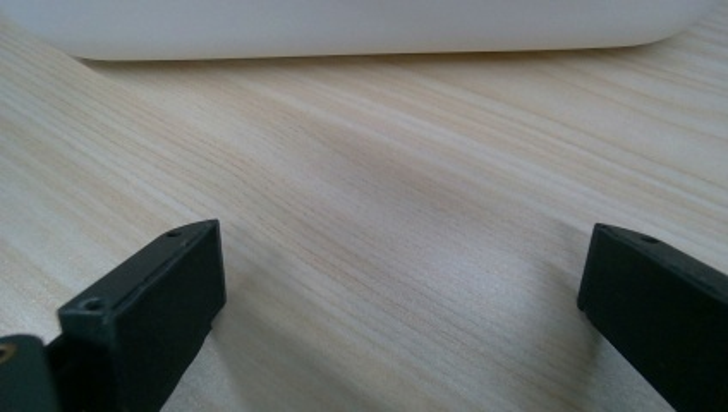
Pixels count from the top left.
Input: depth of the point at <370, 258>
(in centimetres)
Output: I'd estimate 10.2 centimetres.
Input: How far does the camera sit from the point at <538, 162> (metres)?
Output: Somewhere near 0.113 metres.
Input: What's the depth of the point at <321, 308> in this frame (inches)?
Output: Its depth is about 3.8 inches.
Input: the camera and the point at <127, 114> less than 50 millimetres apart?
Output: no
